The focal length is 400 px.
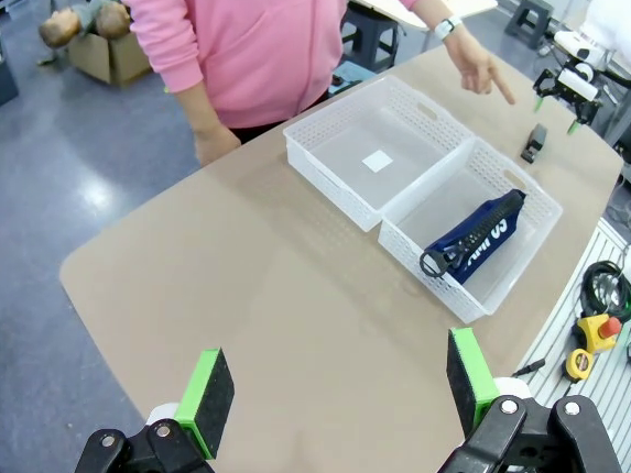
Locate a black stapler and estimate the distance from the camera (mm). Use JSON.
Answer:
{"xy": [534, 141], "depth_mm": 762}

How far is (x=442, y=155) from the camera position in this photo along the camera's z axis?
2.465ft

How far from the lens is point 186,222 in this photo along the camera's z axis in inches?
24.08

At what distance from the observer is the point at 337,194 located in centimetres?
62.6

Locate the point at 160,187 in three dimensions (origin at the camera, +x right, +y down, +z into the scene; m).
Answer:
(-0.714, -0.226, 1.739)

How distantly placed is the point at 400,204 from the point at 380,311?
16.6 centimetres

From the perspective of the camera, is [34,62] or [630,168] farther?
[34,62]

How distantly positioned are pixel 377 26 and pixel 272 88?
1516 mm

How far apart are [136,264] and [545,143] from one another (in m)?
0.903

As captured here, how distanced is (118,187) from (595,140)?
1.884 metres

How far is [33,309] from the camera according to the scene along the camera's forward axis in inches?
53.60

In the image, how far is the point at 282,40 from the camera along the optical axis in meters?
0.663

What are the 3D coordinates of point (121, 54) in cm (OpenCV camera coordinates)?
(-107.6, -101.9, 188.9)

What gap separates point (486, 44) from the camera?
2771 mm

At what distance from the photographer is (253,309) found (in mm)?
552

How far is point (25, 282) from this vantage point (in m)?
1.415

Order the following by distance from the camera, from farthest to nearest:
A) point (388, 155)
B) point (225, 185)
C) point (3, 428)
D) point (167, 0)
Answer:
1. point (3, 428)
2. point (388, 155)
3. point (225, 185)
4. point (167, 0)

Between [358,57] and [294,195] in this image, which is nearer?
[294,195]
